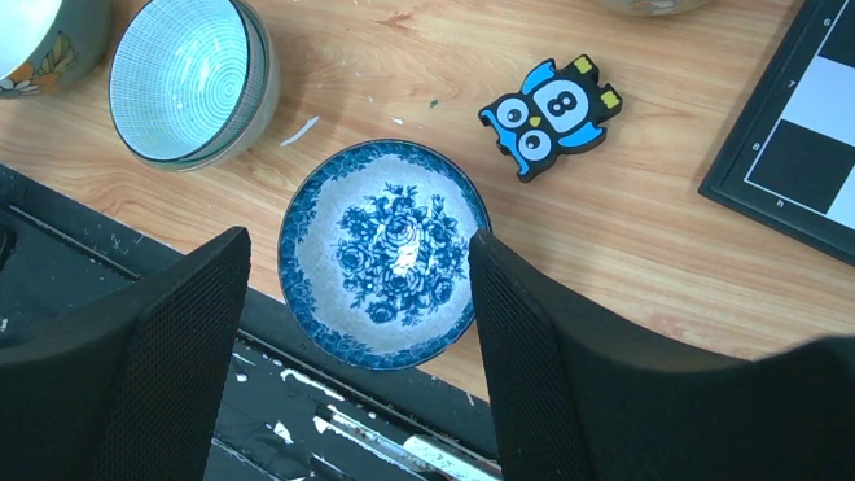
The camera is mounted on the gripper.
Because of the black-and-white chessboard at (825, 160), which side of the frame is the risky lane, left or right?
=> Right.
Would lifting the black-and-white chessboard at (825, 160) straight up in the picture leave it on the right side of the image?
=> Yes.
